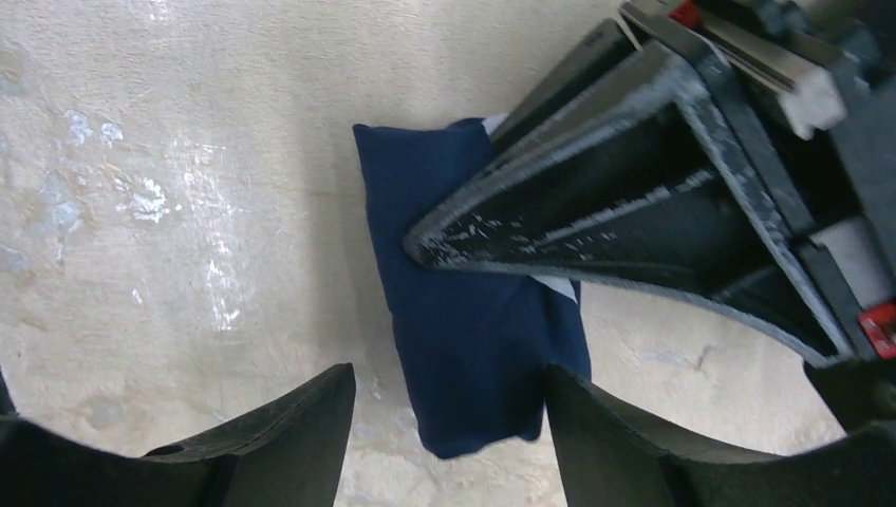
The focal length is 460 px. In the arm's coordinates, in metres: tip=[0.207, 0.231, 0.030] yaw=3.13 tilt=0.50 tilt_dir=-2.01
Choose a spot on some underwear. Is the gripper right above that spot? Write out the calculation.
Underwear: pixel (476, 326)
Going straight down, the gripper lands at: (449, 372)
Error right in the image ~ 0.009 m
Error up in the image ~ 0.014 m
Image right, in the arm's axes = (cos(yaw), sin(yaw)) = (cos(3.13), sin(3.13)) = (-1.000, 0.012)
Image up, in the arm's axes = (-sin(yaw), cos(yaw)) = (-0.012, -1.000)
Move = error right * image right + error up * image up = 0.009 * (-1.000, 0.012) + 0.014 * (-0.012, -1.000) = (-0.009, -0.014) m
New position = tip + move = (0.207, 0.231) + (-0.009, -0.014) = (0.198, 0.217) m
Length of the move = sqrt((-0.009)**2 + (-0.014)**2) = 0.017 m
Lined up (within 0.02 m)? 0.017 < 0.02, so yes
